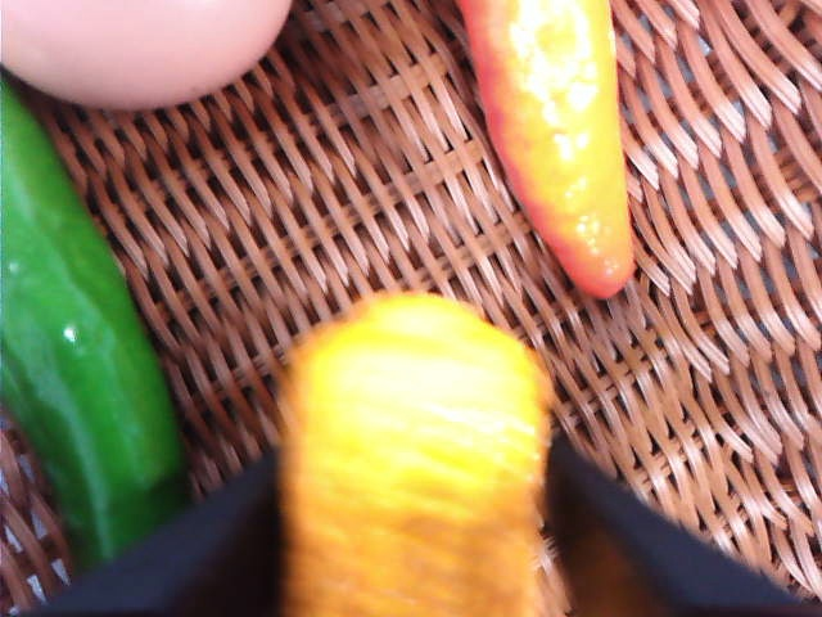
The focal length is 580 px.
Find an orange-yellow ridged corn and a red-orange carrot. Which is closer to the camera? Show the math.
Orange-yellow ridged corn: at (411, 451), depth ≈ 9.0 cm
Red-orange carrot: at (554, 127), depth ≈ 12.1 cm
Depths: 9.0 < 12.1
Closer to the camera: orange-yellow ridged corn
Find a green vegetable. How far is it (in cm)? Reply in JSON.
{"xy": [71, 348], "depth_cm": 11.1}
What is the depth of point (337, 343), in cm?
9.1
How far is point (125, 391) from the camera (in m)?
0.113
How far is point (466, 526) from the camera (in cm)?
9.0
